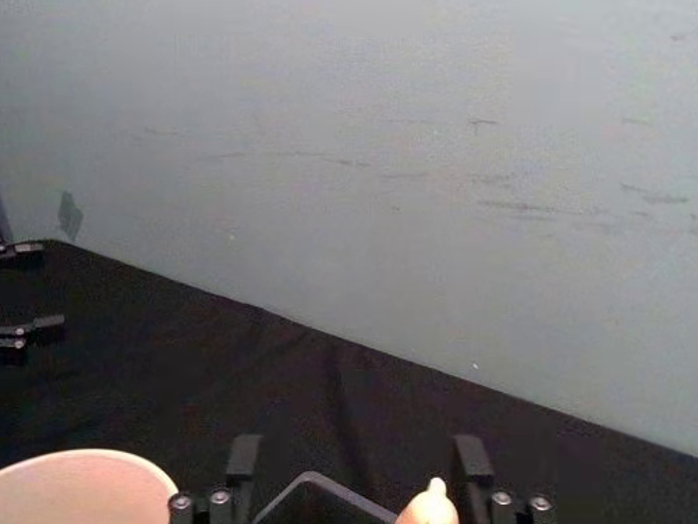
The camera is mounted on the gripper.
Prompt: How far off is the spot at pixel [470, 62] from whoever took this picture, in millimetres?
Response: 401 millimetres

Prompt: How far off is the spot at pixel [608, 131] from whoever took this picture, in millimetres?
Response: 366 millimetres

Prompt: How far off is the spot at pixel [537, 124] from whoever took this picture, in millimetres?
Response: 390 millimetres

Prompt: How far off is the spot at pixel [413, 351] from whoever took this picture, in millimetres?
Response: 513 millimetres

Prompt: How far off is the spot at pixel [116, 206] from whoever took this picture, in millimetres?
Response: 716 millimetres

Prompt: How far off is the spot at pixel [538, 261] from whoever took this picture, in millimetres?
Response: 420 millimetres

